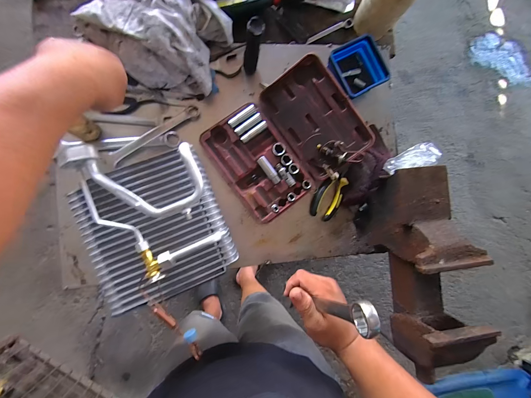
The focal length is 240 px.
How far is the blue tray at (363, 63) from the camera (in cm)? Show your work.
Edge pixels: (335, 78), (381, 54)
Physical span across the line of sight ≈ 11.9 cm
Apparent span = √((381 - 335)² + (78 - 54)²) = 52 px
Distance = focal length × physical span / apparent span = 240 × 11.9 / 52 = 54.9 cm
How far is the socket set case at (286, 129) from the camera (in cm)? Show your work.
Edge pixels: (229, 186), (348, 96)
Physical span across the line of sight ≈ 32.3 cm
Apparent span = √((348 - 229)² + (186 - 96)²) = 149 px
Distance = focal length × physical span / apparent span = 240 × 32.3 / 149 = 52.0 cm
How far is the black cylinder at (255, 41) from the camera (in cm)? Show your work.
Edge pixels: (258, 16), (245, 74)
Physical span across the line of sight ≈ 11.9 cm
Apparent span = √((258 - 245)² + (74 - 16)²) = 59 px
Distance = focal length × physical span / apparent span = 240 × 11.9 / 59 = 48.4 cm
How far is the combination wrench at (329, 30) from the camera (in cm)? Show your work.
Edge pixels: (306, 40), (353, 21)
Physical span across the line of sight ≈ 12.6 cm
Apparent span = √((353 - 306)² + (40 - 21)²) = 51 px
Distance = focal length × physical span / apparent span = 240 × 12.6 / 51 = 59.3 cm
